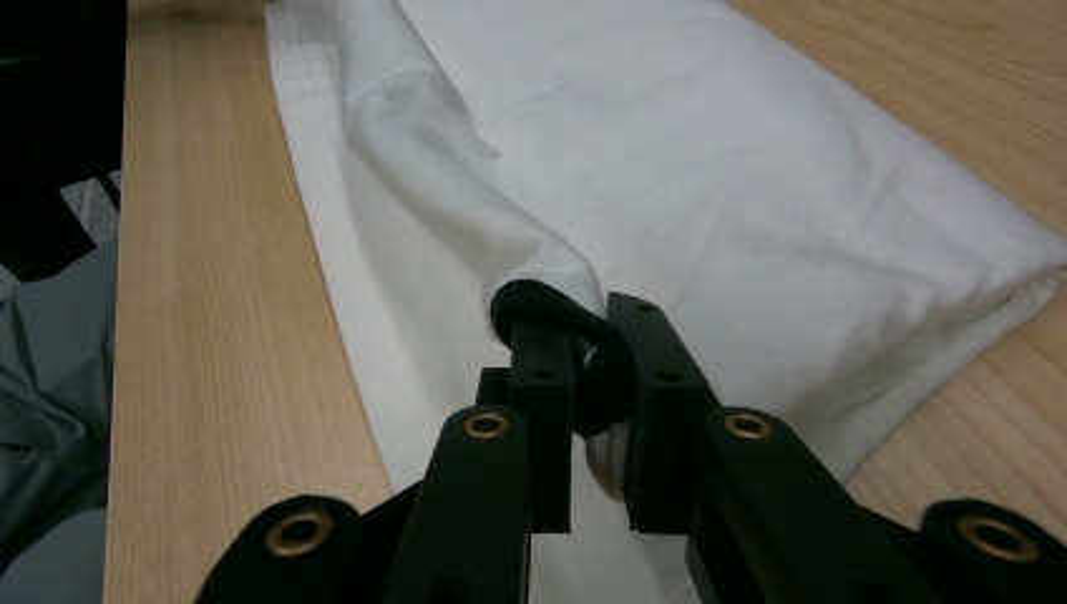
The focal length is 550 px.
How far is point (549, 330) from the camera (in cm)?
8.9
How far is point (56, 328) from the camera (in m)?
0.33
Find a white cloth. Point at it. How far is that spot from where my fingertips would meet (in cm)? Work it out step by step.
Where the fingertips would meet: pixel (575, 333), depth ≈ 11.2 cm
White cloth: pixel (590, 144), depth ≈ 20.4 cm
Ahead = object depth − fingertip depth = 20.4 − 11.2 = 9.2 cm
Right of the fingertips ≈ 1.3 cm
Down from the fingertips ≈ -6.5 cm
Straight-line distance = √(ahead² + right² + down²) = √(9.2² + 1.3² + (-6.5)²) = 11.3 cm
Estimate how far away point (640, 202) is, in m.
0.18
